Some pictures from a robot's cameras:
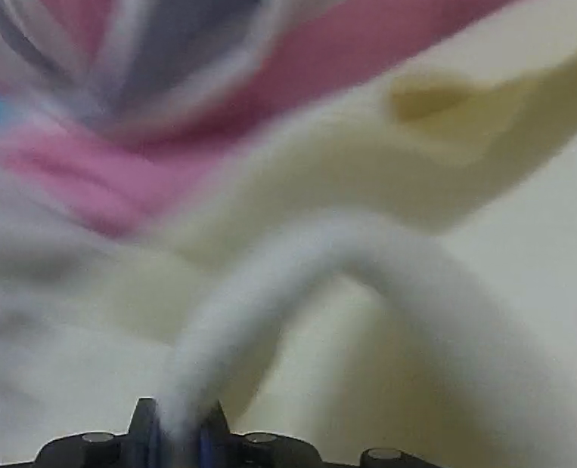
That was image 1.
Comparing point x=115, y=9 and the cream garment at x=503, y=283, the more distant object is point x=115, y=9.
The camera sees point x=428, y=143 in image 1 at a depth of 213 millimetres.
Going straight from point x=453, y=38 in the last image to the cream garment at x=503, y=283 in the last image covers 115 millimetres.
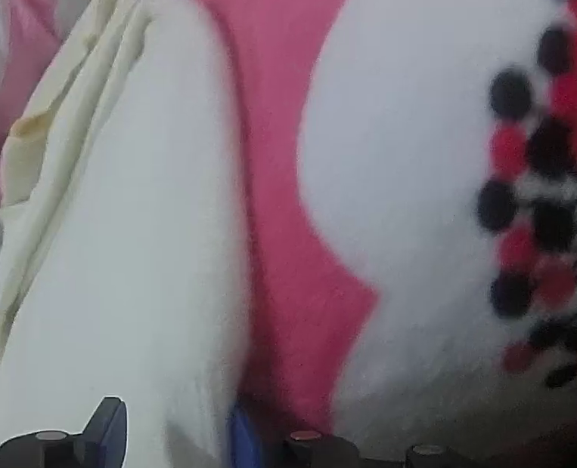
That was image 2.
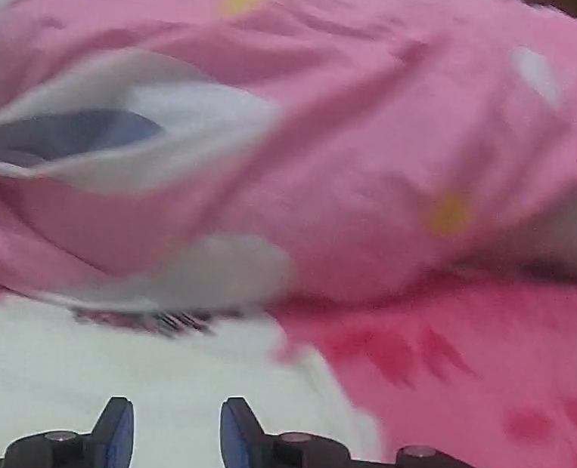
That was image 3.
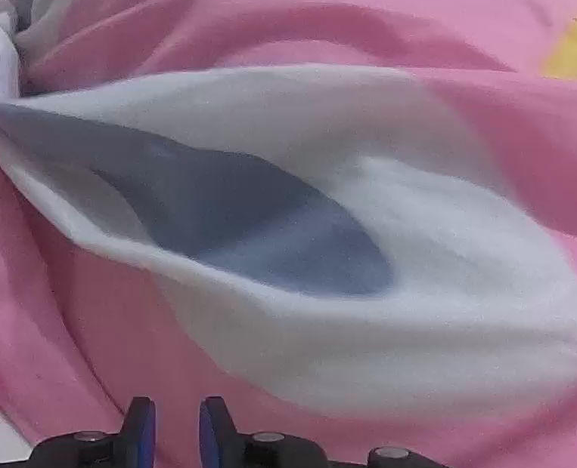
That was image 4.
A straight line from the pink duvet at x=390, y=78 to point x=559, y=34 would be 145 millimetres long.
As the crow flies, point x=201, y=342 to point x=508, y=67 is 185 millimetres.
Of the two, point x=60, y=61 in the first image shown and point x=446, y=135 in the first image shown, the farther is point x=60, y=61 in the first image shown.
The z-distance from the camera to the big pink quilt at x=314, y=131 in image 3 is 491 millimetres.
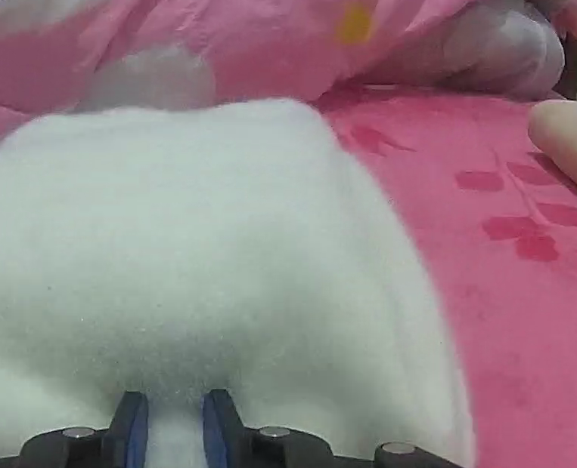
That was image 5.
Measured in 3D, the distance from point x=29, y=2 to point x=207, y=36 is 154 millimetres.
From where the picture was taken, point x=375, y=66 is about 669 millimetres away.
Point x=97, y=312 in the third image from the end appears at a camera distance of 462 millimetres.
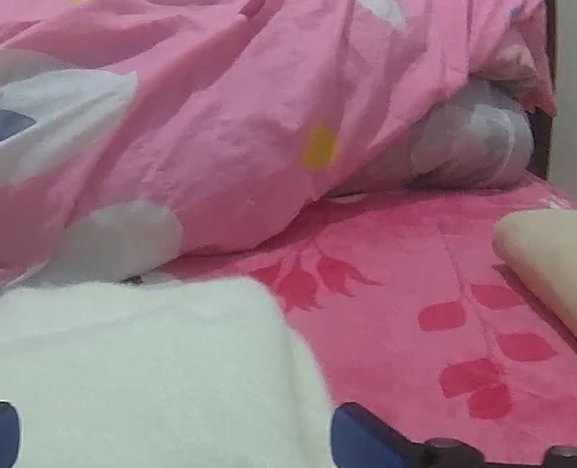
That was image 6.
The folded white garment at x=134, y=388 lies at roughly 249 millimetres from the camera.
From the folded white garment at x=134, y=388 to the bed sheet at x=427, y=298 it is 310 millimetres.
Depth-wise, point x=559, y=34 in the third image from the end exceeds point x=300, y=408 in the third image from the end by 83 millimetres.
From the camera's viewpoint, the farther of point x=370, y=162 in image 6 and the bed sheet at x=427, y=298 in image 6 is point x=370, y=162 in image 6.
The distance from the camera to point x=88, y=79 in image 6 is 483 millimetres.
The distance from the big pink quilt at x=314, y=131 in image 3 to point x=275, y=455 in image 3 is 417 millimetres.
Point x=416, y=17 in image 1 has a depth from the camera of 229 millimetres.
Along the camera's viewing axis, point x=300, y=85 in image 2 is 176 millimetres out.
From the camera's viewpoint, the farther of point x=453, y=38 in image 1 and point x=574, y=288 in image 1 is point x=453, y=38 in image 1.
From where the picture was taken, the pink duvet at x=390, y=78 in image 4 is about 216 millimetres away.
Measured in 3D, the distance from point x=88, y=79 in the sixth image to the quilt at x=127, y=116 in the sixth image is 61 millimetres.
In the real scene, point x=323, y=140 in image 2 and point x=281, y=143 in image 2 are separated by 22 millimetres, point to point.
